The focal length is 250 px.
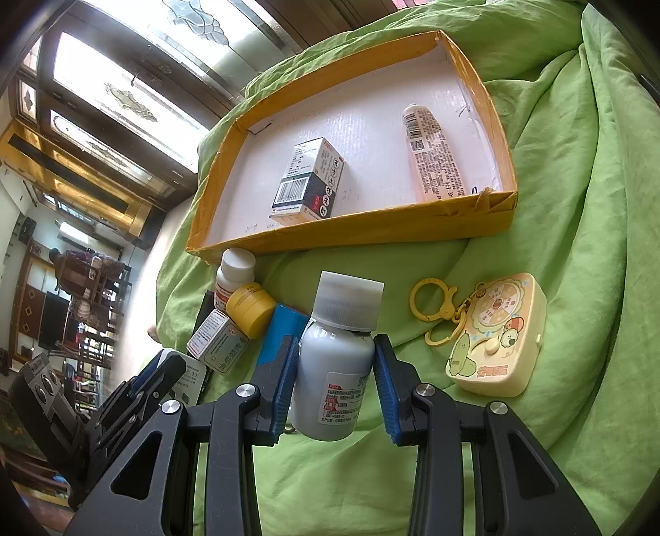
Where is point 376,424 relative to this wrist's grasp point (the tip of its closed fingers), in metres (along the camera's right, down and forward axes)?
(0.027, 0.056, 0.011)

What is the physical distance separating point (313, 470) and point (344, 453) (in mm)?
27

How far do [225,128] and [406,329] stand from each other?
0.392m

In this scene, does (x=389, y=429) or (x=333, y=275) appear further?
(x=333, y=275)

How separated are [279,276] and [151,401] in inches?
5.92

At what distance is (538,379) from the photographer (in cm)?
7.8

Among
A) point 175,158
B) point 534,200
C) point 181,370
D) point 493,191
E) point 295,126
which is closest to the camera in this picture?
point 493,191

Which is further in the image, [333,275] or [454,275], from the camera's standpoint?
[454,275]

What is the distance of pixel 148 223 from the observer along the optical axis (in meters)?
2.112

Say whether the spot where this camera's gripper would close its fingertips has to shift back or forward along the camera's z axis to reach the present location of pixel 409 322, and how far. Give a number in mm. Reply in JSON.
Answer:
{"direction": "forward", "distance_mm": 21}

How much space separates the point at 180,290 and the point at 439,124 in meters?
0.335

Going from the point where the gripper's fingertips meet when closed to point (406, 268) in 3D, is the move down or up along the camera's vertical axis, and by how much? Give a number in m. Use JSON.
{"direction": "up", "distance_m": 0.043}

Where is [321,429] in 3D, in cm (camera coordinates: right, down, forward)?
(-0.5, 6.7, 9.9)

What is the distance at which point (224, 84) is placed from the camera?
871mm

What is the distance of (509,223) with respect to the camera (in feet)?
0.373

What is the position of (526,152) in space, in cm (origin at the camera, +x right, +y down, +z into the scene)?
(13.8, -9.0, 12.5)

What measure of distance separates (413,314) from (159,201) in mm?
2720

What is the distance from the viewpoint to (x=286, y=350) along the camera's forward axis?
0.103 m

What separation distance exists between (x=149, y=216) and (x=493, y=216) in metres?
2.902

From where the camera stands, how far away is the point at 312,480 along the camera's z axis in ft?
0.391

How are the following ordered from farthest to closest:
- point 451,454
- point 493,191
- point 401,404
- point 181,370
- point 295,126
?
point 295,126 > point 181,370 > point 493,191 > point 401,404 > point 451,454

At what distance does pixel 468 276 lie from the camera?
13.5 centimetres

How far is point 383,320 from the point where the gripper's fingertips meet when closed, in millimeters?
45

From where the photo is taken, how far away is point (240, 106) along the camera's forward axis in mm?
317

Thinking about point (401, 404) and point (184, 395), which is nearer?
point (401, 404)

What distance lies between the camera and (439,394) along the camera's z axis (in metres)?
0.074

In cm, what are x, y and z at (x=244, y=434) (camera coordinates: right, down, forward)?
(-2.6, 4.6, 6.2)
